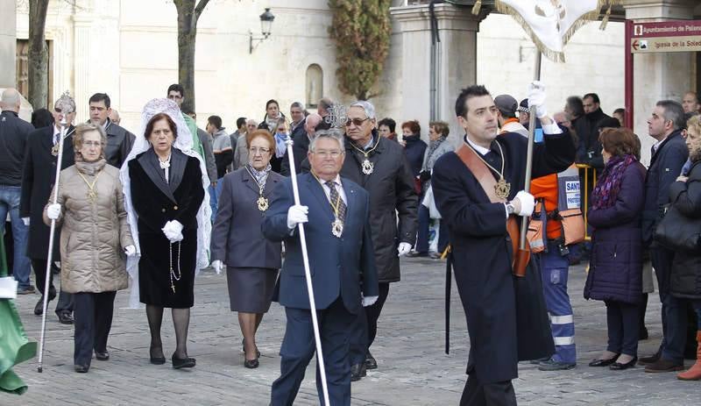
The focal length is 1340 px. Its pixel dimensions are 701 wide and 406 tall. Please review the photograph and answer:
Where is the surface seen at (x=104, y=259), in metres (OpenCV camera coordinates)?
(-1.82, 0.41, 9.90)

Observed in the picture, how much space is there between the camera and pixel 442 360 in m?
10.2

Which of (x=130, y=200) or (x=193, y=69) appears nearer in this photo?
(x=130, y=200)

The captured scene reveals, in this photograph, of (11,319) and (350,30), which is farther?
(350,30)

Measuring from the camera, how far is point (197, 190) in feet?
33.1

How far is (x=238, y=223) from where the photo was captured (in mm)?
10109

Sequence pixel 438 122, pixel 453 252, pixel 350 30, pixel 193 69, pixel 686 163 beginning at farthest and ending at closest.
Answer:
pixel 350 30
pixel 193 69
pixel 438 122
pixel 686 163
pixel 453 252

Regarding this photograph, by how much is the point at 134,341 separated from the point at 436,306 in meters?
3.40

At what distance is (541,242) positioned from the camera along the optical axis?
31.3 feet

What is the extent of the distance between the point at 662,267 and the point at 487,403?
11.0 feet

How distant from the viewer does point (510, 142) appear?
7.19 m

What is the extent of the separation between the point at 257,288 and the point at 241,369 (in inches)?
24.7

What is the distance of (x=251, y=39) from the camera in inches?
1344

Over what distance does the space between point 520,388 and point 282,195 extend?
2441mm

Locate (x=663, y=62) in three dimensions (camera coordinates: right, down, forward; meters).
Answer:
(4.05, -1.81, 17.31)

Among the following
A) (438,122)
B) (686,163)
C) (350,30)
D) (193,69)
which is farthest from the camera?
(350,30)

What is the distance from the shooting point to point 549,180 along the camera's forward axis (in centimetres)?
965

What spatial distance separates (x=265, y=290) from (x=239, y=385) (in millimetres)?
1060

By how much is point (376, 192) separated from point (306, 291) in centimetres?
197

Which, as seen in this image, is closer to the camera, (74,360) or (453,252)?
(453,252)

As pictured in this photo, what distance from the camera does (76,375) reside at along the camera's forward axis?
958 cm

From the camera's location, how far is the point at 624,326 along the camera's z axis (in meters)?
9.84

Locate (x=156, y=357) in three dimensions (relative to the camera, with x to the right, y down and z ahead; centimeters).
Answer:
(-146, 116, 1009)
